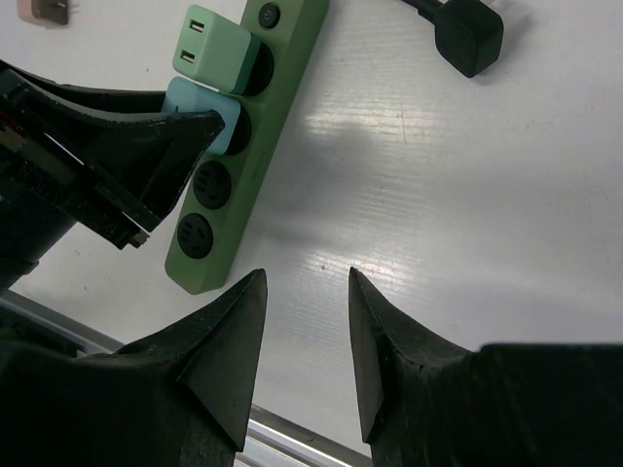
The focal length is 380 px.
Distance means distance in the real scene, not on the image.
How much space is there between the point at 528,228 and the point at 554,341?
0.222ft

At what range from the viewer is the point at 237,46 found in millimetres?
237

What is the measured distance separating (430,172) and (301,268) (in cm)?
11.9

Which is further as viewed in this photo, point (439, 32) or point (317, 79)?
point (317, 79)

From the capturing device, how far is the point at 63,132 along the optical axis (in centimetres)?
16.7

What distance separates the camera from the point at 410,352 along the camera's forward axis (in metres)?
0.072

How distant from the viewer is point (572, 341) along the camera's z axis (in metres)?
0.217

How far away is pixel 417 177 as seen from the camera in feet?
0.813

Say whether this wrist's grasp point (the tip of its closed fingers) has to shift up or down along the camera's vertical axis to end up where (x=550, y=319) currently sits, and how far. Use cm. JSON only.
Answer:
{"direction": "down", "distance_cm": 3.3}

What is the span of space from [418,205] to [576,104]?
4.00 inches

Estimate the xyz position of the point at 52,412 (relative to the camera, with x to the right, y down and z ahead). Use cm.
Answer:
(-2.7, 1.8, 3.9)

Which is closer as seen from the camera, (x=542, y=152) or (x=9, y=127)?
(x=9, y=127)

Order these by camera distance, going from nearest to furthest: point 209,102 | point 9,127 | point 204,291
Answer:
point 9,127 → point 209,102 → point 204,291

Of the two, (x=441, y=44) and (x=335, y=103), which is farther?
(x=335, y=103)

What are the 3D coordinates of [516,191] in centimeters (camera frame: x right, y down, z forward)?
(11.5, -2.4, 22.2)

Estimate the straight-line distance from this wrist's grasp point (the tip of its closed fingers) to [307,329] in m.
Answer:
0.161

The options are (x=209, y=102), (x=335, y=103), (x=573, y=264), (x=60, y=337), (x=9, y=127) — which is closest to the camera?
(x=9, y=127)

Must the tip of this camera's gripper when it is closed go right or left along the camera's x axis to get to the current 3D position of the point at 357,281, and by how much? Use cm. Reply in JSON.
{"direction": "right", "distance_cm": 1.8}

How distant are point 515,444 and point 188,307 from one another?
14.19 inches

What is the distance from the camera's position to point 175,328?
89 millimetres

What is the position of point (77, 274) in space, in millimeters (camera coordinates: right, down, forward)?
(-279, 50, 437)

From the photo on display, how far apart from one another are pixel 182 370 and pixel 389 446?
0.041 metres

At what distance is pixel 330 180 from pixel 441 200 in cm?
7.9

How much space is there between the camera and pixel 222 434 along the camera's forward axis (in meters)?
0.089

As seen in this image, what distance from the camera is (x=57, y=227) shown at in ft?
0.620

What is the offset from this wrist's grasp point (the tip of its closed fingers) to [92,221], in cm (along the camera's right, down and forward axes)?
(-10.8, -2.4, 4.1)

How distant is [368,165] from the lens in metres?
0.262
